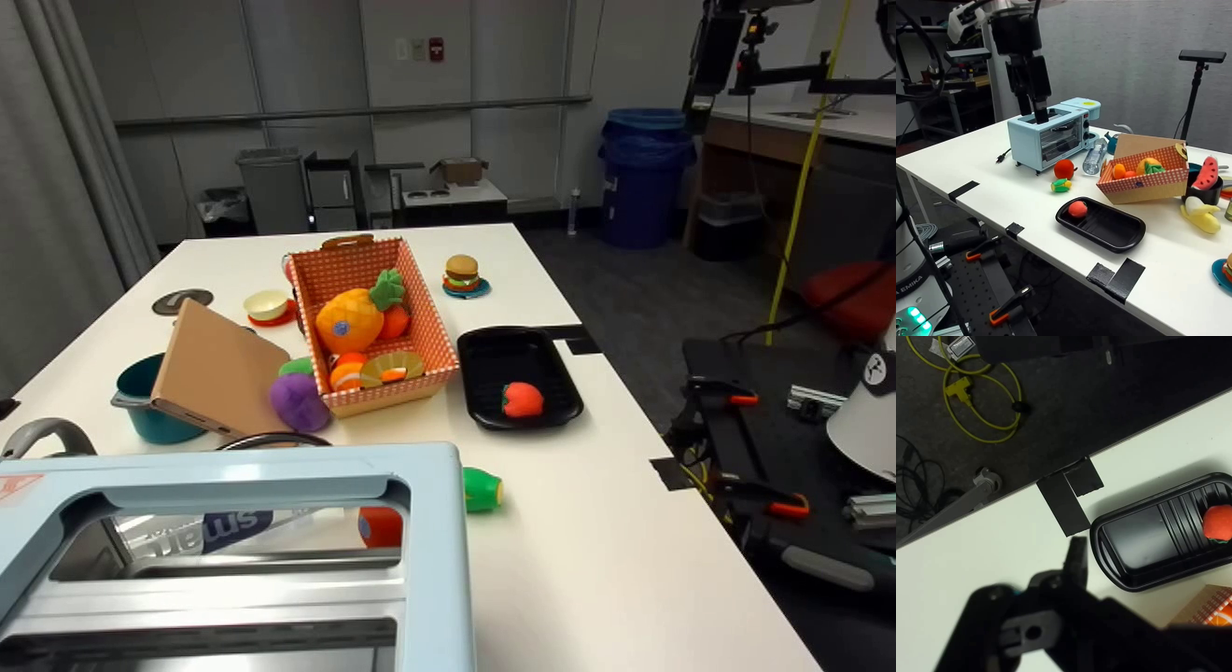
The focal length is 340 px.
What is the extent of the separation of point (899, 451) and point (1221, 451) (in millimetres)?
1507

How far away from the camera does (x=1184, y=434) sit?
480 millimetres

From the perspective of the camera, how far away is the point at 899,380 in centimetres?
149.8

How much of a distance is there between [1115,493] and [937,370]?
117.8 centimetres

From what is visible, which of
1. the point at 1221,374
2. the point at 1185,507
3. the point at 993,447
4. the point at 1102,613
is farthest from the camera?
the point at 993,447

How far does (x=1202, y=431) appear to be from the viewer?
1.546ft

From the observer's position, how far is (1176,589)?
1.927 ft

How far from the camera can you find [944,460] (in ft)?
5.229

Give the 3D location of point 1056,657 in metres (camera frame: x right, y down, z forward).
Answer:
(-0.002, 0.051, 0.114)

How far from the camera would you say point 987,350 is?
0.542 m

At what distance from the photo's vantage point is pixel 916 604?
759 millimetres

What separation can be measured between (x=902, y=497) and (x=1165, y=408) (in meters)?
1.270

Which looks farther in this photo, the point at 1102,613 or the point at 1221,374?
the point at 1221,374

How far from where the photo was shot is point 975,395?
1.437 metres

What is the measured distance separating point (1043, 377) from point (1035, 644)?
1329 mm

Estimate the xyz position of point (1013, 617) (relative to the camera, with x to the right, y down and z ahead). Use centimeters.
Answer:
(-1.5, 3.5, 10.9)

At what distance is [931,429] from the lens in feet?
5.092

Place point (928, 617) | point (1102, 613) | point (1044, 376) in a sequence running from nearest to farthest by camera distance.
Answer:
1. point (1102, 613)
2. point (928, 617)
3. point (1044, 376)

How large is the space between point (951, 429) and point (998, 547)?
1.026 m

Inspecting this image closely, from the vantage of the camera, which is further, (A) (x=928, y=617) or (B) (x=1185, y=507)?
(A) (x=928, y=617)

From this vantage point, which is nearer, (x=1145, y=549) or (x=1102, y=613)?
(x=1102, y=613)

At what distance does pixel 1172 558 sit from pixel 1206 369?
2.929 ft

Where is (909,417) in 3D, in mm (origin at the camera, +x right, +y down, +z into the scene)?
(-645, -368, 1555)
